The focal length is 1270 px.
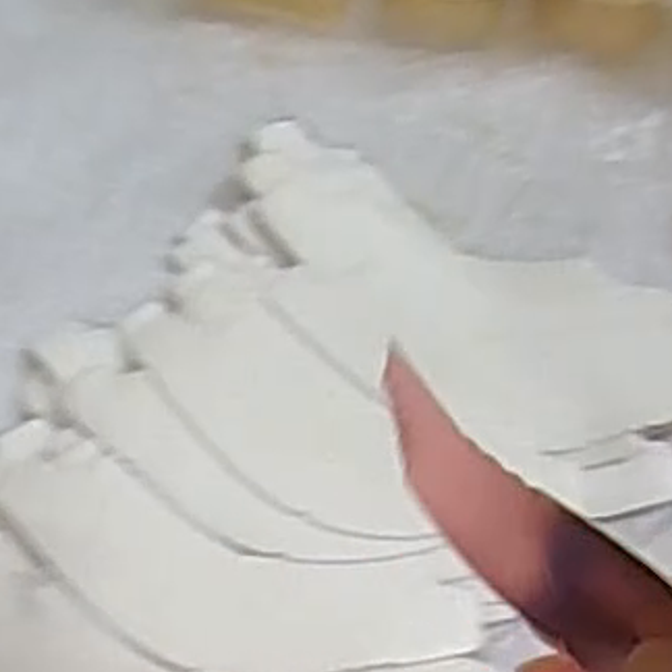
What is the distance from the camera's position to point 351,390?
0.319 m

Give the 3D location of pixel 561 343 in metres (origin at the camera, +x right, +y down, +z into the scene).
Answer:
(0.058, 0.002, 0.335)

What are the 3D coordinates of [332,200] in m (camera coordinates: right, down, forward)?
(-0.001, -0.038, 0.356)

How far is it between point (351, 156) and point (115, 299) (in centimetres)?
8.2

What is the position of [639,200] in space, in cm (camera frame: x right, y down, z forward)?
(8.7, -3.9, 37.5)

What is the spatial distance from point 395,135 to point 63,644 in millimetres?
177

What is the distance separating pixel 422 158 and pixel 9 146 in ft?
0.390

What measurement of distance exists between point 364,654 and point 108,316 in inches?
4.49

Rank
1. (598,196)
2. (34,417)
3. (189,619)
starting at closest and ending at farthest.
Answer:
(189,619) → (34,417) → (598,196)

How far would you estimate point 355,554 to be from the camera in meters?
0.297

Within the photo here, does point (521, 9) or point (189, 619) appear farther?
point (521, 9)

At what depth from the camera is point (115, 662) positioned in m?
0.280

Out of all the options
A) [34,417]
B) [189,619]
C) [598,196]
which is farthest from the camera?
[598,196]

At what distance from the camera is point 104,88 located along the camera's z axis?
0.375 meters

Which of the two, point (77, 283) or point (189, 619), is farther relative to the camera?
point (77, 283)

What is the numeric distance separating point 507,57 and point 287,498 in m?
0.166

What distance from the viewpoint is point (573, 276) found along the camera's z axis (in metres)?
0.353

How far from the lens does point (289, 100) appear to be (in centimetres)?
37.7

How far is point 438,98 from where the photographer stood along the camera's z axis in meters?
0.384

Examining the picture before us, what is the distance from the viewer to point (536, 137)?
0.382 m

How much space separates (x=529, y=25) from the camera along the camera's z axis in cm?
40.1

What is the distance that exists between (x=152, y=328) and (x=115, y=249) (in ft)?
0.101
